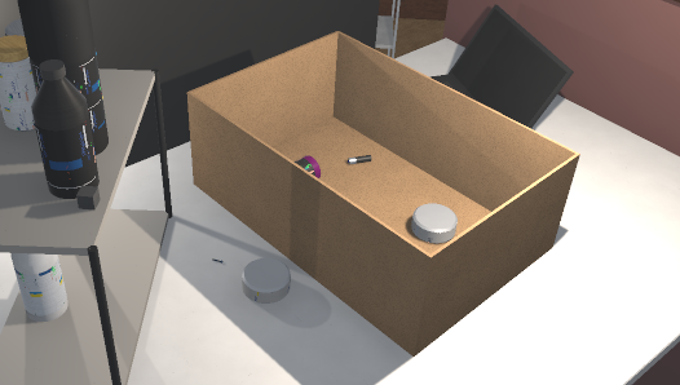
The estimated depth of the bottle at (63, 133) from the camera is 1.0 m.
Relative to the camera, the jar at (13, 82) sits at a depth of 1.1 m.
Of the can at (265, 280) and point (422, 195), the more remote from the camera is point (422, 195).
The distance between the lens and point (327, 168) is 1.7 m.
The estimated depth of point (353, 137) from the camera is 1.8 m.
